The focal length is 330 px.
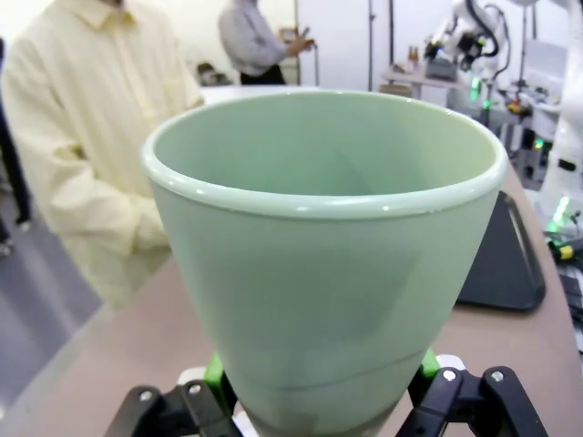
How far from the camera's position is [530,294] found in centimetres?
37.0

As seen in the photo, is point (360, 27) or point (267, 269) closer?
point (267, 269)

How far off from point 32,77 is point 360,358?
0.590m

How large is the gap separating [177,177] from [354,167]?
3.09 inches

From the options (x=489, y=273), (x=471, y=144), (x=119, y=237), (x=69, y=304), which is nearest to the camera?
(x=471, y=144)

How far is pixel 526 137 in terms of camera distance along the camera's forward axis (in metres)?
1.802

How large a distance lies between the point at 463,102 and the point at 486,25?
1.529 metres

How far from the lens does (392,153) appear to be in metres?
0.113

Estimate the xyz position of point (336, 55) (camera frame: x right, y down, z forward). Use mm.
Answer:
(468, -1774, 3176)

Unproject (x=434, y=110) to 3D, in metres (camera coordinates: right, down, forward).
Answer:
(0.046, -0.036, 0.095)

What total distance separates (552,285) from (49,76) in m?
0.848

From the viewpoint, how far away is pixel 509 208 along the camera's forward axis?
54.3cm

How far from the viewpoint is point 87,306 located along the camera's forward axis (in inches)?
62.27

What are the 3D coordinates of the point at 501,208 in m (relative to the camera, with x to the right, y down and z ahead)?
(0.399, -0.029, 0.547)

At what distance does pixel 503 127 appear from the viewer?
2.085 m

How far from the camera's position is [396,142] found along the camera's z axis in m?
0.110

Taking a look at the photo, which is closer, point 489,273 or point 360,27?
point 489,273

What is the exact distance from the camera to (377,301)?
0.063 meters

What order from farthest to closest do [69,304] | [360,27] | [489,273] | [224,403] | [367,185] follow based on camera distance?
[360,27] > [69,304] > [489,273] > [367,185] > [224,403]

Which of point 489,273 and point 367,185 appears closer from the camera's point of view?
point 367,185

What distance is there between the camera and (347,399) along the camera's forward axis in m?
0.083

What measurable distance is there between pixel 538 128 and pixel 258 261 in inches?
112.95

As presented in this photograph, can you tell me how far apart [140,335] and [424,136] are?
1.263ft
